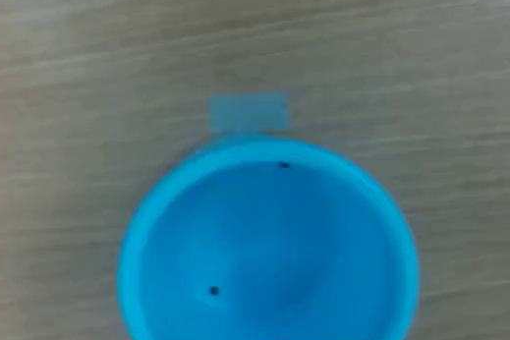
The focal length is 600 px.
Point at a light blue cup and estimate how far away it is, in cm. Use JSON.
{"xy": [266, 242], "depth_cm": 26.7}
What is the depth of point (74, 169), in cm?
26.5
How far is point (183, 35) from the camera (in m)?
0.250
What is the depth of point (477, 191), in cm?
26.8
